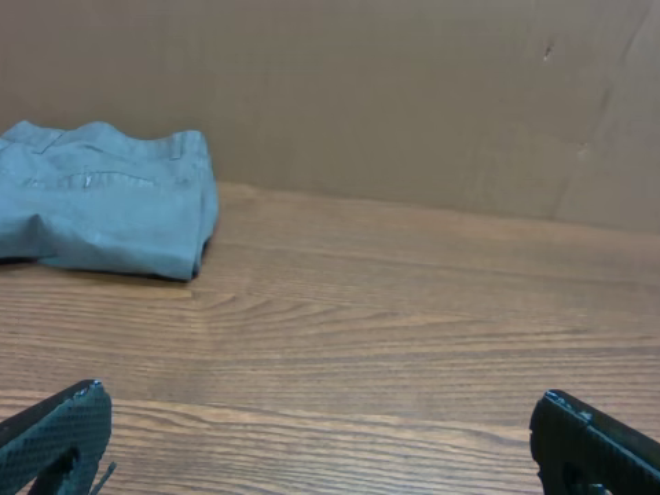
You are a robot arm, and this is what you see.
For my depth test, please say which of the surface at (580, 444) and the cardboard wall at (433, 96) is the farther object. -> The cardboard wall at (433, 96).
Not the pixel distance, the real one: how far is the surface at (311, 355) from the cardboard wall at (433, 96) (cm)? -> About 36.7 cm.
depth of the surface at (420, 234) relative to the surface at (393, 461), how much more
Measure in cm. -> About 27.8 cm.
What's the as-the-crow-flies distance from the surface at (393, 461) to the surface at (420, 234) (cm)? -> About 32.3 cm.
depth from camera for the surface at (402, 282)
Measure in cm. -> About 45.0 cm.
